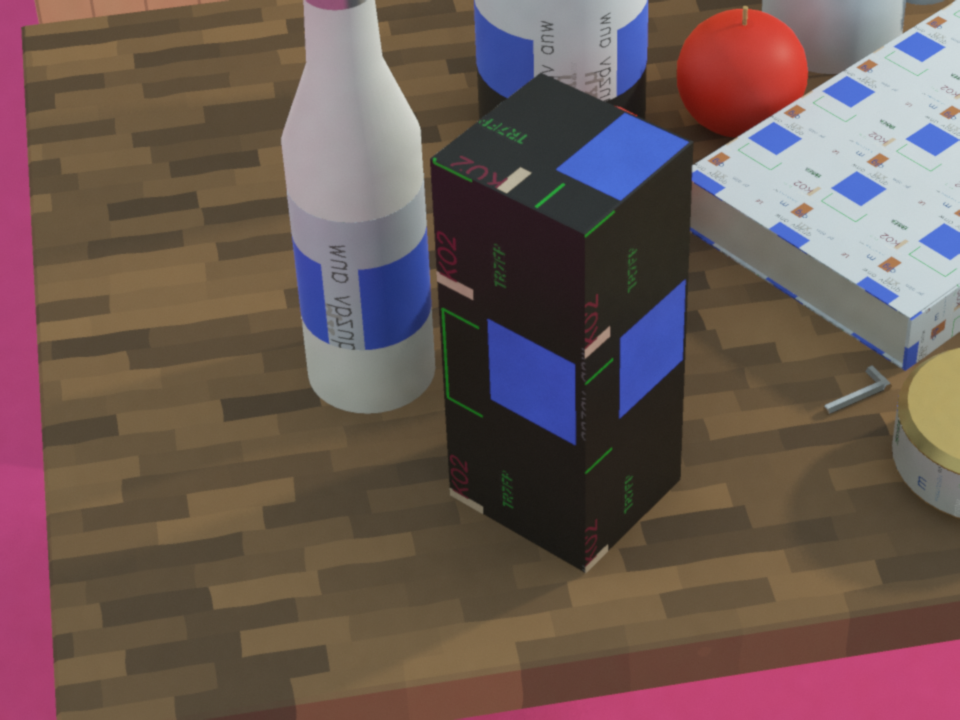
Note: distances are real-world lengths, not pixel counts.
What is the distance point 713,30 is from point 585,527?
0.323 meters

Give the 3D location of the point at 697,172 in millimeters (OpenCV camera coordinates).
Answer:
(107, -92, 1145)

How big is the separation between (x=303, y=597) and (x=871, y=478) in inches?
10.13

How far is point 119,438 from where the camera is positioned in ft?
3.513

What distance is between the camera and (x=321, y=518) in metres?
1.030

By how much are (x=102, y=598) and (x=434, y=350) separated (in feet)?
0.675

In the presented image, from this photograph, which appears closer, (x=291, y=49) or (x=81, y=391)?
(x=81, y=391)

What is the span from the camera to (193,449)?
1.064 m

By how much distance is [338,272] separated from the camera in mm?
1019

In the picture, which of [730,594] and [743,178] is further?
[743,178]

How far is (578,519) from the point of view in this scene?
98.1 cm

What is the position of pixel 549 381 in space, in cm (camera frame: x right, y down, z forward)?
(2.8, 0.9, 93.8)

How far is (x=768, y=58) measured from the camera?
1174 mm

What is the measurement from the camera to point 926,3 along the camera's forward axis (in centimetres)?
125.7

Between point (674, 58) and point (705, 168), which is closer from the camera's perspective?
point (705, 168)

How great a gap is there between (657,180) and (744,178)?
0.251 metres

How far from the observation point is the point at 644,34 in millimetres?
1179
